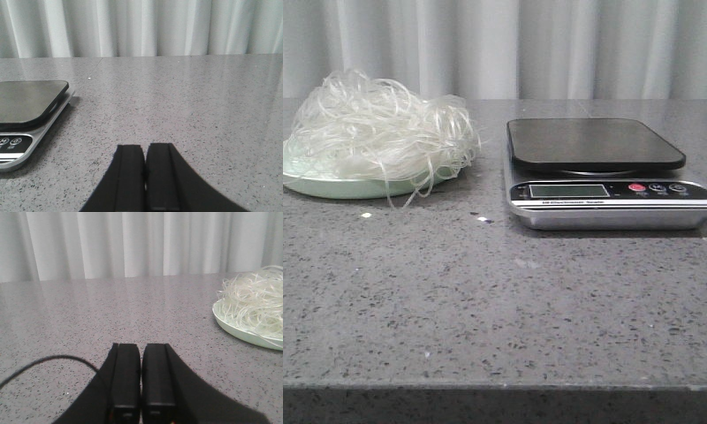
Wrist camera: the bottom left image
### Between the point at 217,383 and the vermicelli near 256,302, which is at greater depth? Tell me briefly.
The vermicelli near 256,302 is deeper.

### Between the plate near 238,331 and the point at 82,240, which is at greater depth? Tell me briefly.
The point at 82,240 is deeper.

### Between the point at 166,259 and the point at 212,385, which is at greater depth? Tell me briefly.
The point at 166,259 is deeper.

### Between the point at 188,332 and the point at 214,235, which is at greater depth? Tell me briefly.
The point at 214,235 is deeper.

